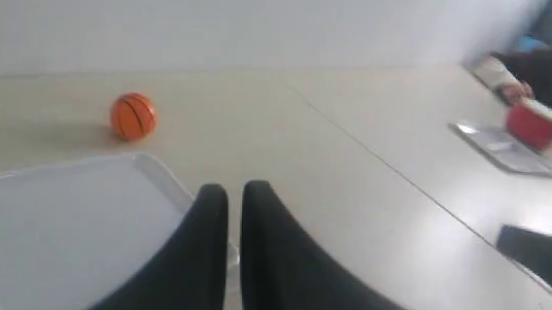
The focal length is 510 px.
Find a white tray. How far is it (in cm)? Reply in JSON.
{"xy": [32, 222], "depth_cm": 48.4}
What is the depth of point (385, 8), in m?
1.277
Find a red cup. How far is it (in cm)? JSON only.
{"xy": [533, 125], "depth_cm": 135.4}
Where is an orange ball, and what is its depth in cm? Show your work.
Location: (133, 116)
Edges: (133, 93), (133, 141)
Size in pixels = 141 - 93 = 48 px
Actual size ≈ 6.3 cm
Distance = focal length * actual size / size in pixels = 510 * 6.3 / 48 = 66.9 cm
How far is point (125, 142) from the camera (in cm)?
66.0
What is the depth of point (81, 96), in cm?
71.7
